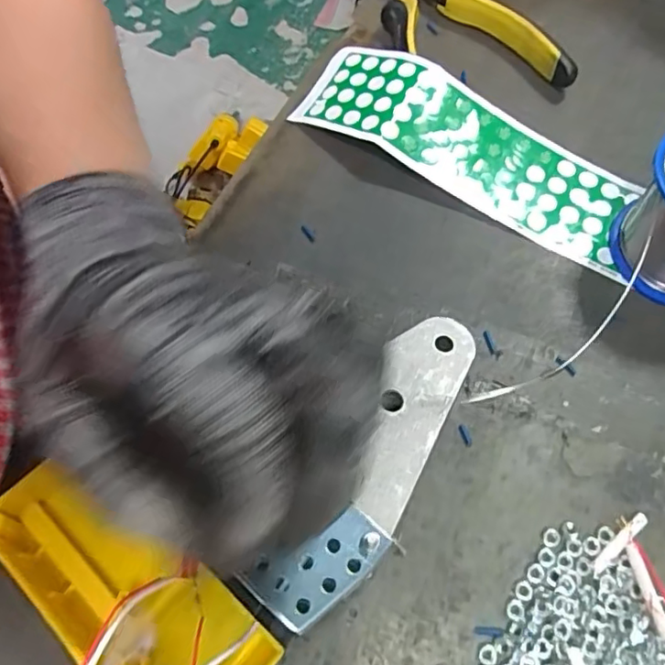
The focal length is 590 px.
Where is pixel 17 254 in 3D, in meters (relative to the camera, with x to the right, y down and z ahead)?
(-0.150, -0.040, 0.291)

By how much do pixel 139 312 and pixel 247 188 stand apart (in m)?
0.181

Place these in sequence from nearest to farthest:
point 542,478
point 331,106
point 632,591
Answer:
point 632,591 < point 542,478 < point 331,106

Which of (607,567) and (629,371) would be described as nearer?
(607,567)

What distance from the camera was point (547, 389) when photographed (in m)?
0.264

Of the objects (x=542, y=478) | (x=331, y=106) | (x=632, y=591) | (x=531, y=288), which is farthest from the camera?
(x=331, y=106)

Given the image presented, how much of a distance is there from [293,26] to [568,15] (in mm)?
1295

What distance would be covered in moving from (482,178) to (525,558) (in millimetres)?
186

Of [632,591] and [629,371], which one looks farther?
[629,371]

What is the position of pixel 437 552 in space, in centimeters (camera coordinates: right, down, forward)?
(4.4, 8.7, 24.3)

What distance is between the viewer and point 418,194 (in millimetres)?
311

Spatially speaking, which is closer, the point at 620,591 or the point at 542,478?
the point at 620,591

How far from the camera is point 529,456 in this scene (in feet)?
0.836

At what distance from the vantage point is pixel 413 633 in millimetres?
233

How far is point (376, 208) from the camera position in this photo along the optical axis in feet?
1.018

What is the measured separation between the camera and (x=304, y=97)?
0.335 metres

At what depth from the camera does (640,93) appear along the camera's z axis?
0.324 m

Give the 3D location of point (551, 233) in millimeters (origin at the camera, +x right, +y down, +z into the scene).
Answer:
(116, -53, 296)

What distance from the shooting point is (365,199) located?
0.313 metres

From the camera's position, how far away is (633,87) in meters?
0.328

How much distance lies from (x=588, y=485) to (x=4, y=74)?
11.64 inches

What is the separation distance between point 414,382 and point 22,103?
0.653 ft

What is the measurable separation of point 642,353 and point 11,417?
0.279 metres
